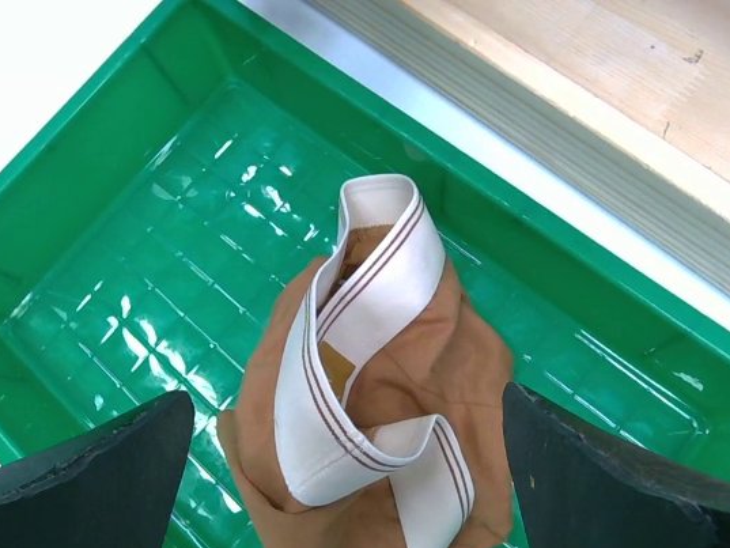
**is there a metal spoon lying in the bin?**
No, there's no spoon in the bin.

**For this frame, decide whether the end effector is aligned with the beige waistband seen at <332, 465> to within 0.019 meters. Yes or no?**
No

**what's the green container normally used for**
Holding or carrying items

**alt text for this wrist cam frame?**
A gripper is positioned over a crumpled garment in a plastic bin.

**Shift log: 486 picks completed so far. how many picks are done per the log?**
The log says 486 picks are done.

